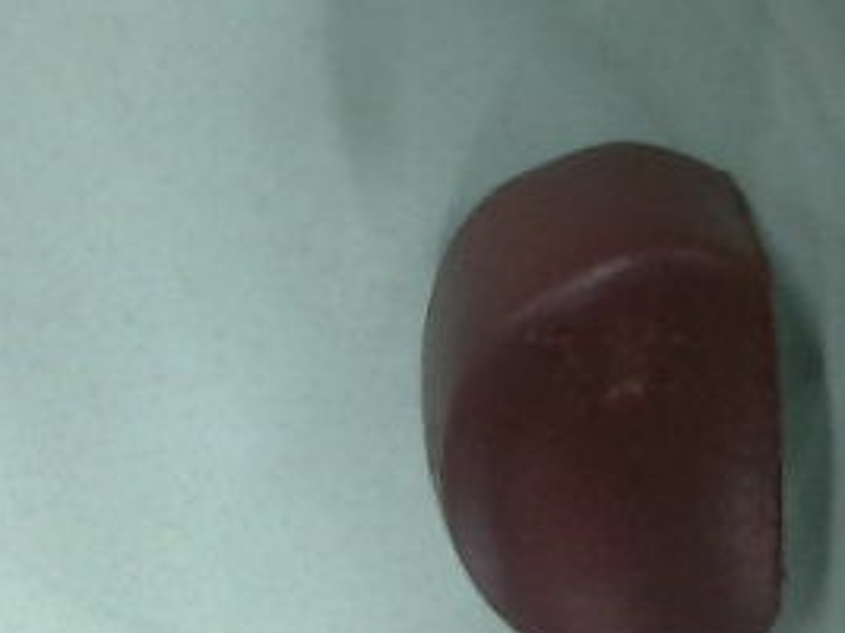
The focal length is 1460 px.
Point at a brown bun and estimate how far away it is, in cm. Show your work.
Position in the image: (612, 406)
Edges: (425, 418), (782, 412)
Span in pixels = √((782 − 425)² + (418 − 412)²) = 357 px
Physical span ≈ 4.1 cm
Depth = focal length × physical span / span in pixels = 1460 × 4.1 / 357 = 16.8 cm
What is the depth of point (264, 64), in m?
0.18
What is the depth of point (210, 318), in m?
0.20
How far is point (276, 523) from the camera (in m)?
0.21
